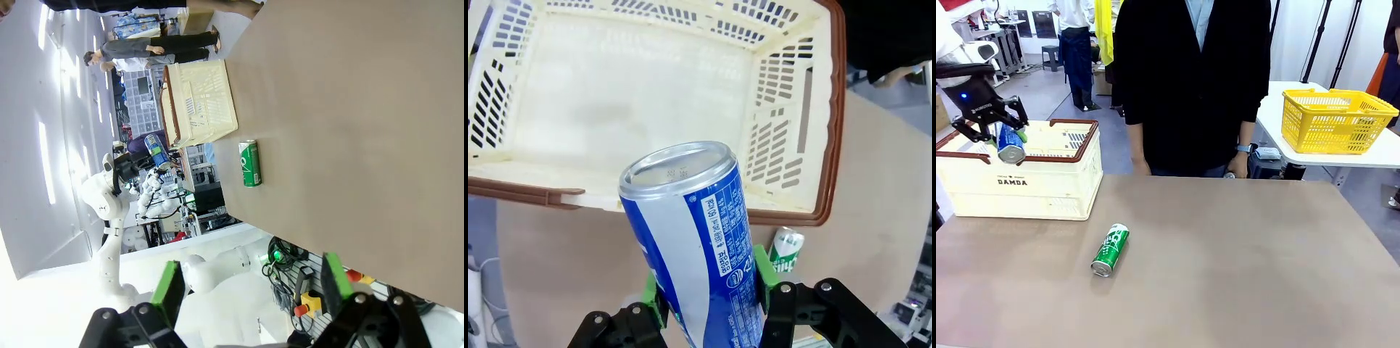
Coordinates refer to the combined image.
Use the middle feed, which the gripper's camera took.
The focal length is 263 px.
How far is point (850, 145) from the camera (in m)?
0.525
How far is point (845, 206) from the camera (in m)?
0.543
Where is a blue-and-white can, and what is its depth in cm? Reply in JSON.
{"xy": [693, 240], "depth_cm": 9.5}
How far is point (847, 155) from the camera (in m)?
0.525
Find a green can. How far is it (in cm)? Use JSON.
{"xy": [784, 250], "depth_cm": 45.0}
